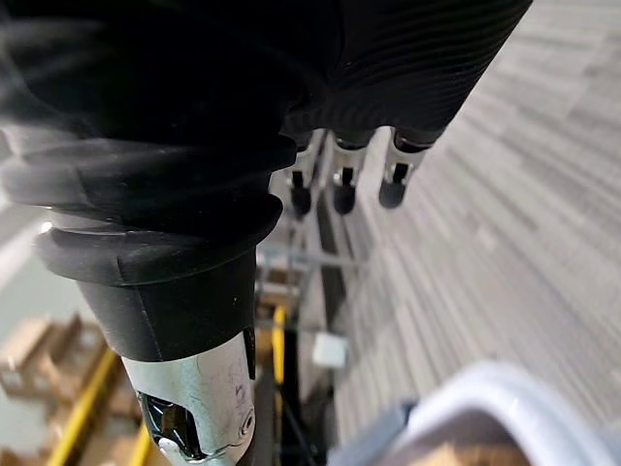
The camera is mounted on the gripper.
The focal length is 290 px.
the surface at (584, 290)/the surface at (525, 130) farther from lens: the surface at (525, 130)
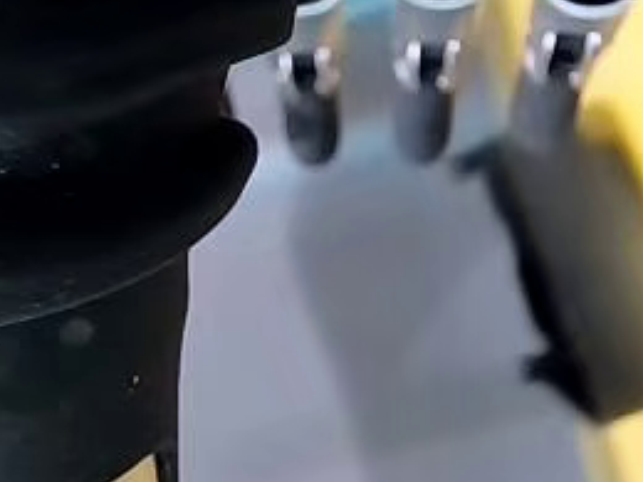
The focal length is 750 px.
the surface at (107, 465)/the surface at (416, 102) farther from lens: the surface at (416, 102)
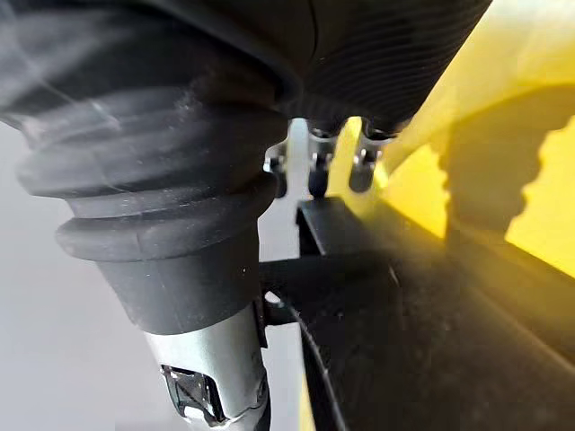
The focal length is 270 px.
the surface at (305, 276)/the surface at (172, 281) farther from lens: the surface at (305, 276)
